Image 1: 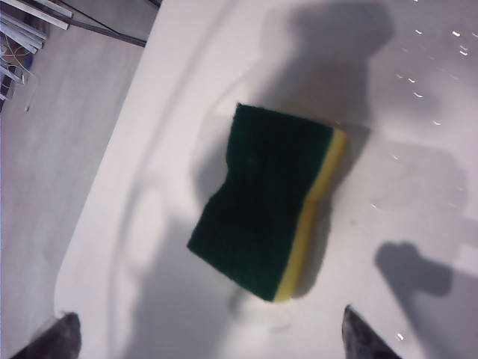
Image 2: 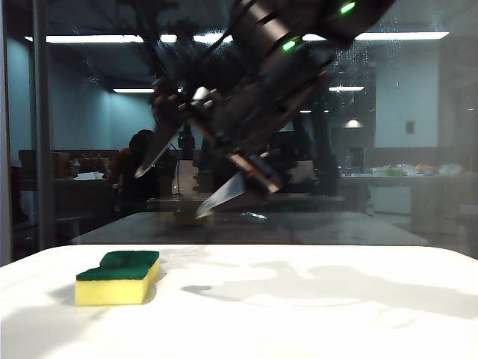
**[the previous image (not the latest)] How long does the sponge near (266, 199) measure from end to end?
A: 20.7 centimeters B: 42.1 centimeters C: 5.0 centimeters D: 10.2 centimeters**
D

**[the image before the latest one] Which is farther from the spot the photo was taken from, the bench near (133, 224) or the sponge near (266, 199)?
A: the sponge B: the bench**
B

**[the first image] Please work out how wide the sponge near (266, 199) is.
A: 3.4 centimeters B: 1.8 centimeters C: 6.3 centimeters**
C

